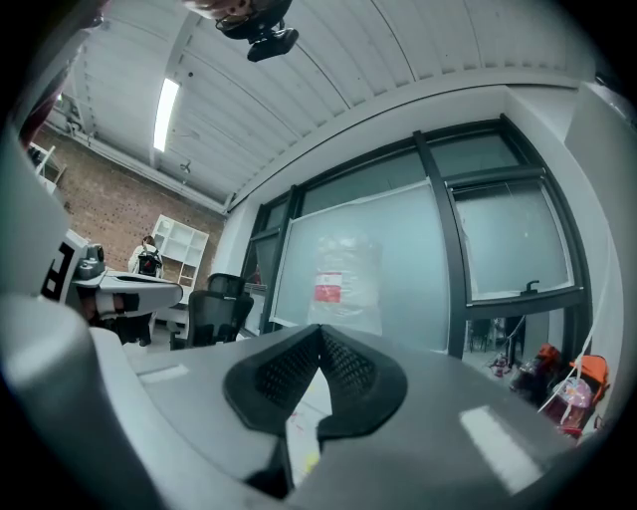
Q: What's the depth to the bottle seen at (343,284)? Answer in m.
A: about 0.464 m
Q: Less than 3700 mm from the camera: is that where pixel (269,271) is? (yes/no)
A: yes
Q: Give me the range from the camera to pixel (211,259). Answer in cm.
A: about 262.2 cm
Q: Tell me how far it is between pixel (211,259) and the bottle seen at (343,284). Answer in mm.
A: about 3132 mm
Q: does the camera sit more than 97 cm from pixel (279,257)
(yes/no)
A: yes
